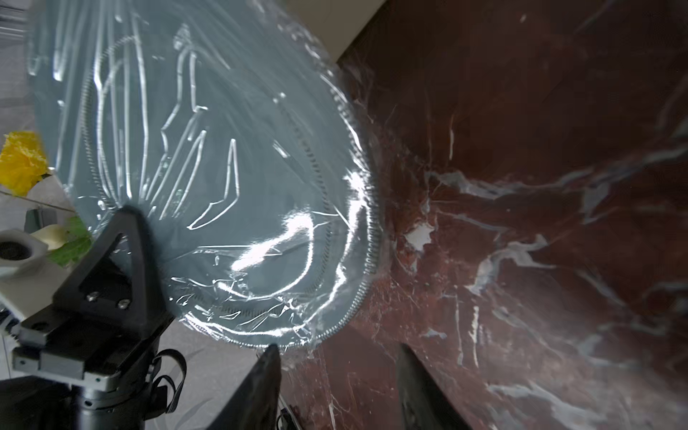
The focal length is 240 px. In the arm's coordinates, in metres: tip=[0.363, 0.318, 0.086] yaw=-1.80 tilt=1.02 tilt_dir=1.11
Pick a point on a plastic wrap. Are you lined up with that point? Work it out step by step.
Plastic wrap: at (197, 121)
Where the gripper would land if it went straight down: (452, 295)
Error right in the image ≈ -0.077 m
Error up in the image ≈ 0.085 m
Image right, in the arm's axes = (cos(yaw), sin(yaw)) = (cos(-1.80), sin(-1.80)) = (-0.227, -0.974)
Image up, in the arm's axes = (-sin(yaw), cos(yaw)) = (0.974, -0.227)
Move = error right × image right + error up × image up = -0.077 × (-0.227, -0.974) + 0.085 × (0.974, -0.227) = (0.100, 0.056) m
Target = tip + move = (0.363, 0.318) + (0.100, 0.056) = (0.463, 0.374) m
Length of the move = √(0.100² + 0.056²) = 0.115 m
Lined up (within 0.02 m)? 0.115 ≥ 0.02, so no
